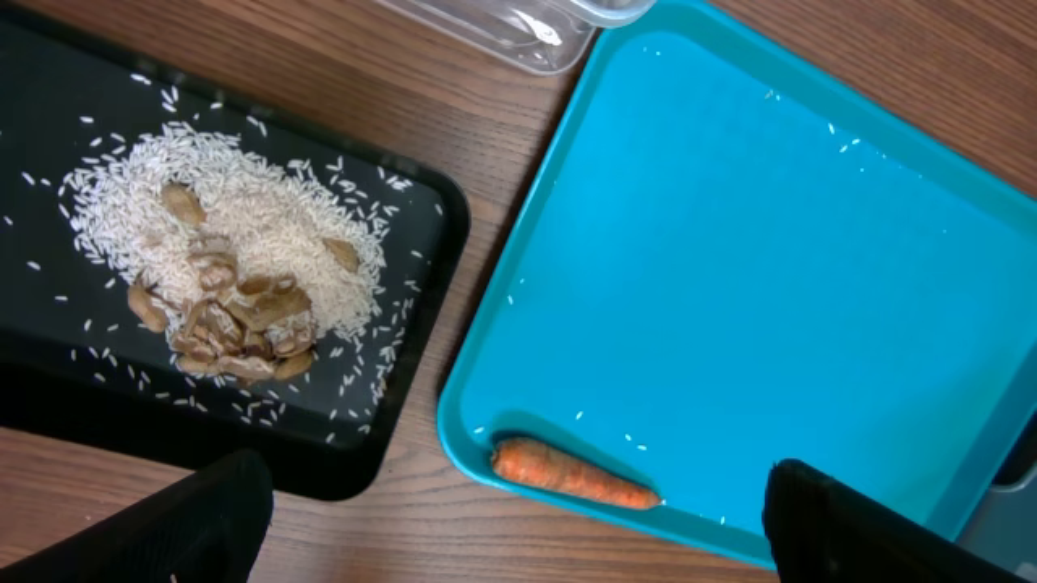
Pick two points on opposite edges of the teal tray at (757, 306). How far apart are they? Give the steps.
Physical span ≈ 30.5 cm
Edges: (674, 539), (871, 102)
Span in the image = √((871 − 674)² + (539 − 102)²) = 479 px
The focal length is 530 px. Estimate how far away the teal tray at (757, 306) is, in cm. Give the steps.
Depth = focal length × physical span / span in the image = 530 × 30.5 / 479 = 33.7 cm
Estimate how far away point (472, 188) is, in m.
0.297
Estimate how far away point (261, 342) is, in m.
0.285
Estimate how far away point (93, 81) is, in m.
0.251
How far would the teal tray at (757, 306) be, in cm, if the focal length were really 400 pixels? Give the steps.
Depth = focal length × physical span / span in the image = 400 × 30.5 / 479 = 25.5 cm
